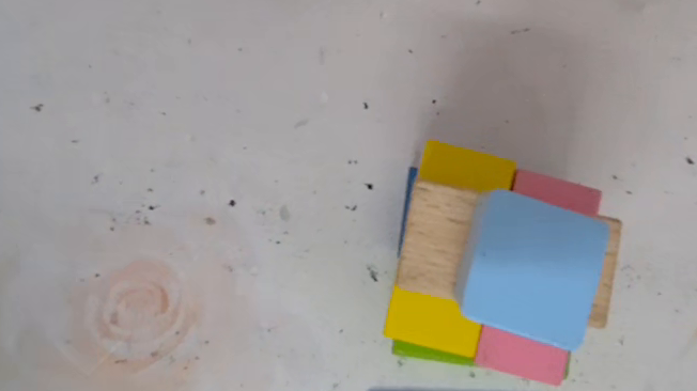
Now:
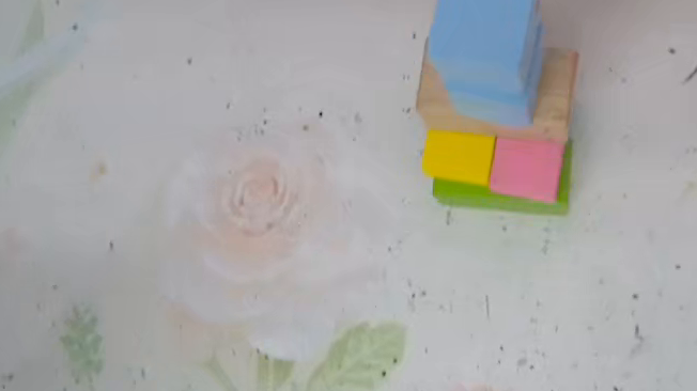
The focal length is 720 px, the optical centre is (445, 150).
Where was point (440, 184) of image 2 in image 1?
[407, 343]
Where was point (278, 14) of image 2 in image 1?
[173, 52]
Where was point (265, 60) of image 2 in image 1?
[152, 117]
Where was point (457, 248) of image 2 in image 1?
out of view
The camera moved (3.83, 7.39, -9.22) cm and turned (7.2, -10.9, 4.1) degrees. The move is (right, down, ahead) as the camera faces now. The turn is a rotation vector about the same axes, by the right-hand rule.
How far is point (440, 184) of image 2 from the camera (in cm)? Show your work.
In image 1: (407, 343)
Lens distortion: small, but non-square pixels can throw off triangulation
Depth ≈ 31.8 cm
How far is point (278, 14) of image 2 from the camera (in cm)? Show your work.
In image 1: (173, 52)
Lens distortion: small, but non-square pixels can throw off triangulation
Depth ≈ 38.2 cm
